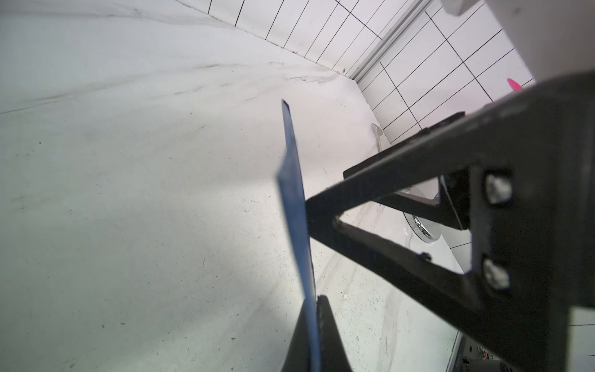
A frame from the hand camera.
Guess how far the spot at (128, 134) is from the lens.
211 mm
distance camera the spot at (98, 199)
175 mm
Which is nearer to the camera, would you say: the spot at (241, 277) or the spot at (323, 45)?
the spot at (241, 277)
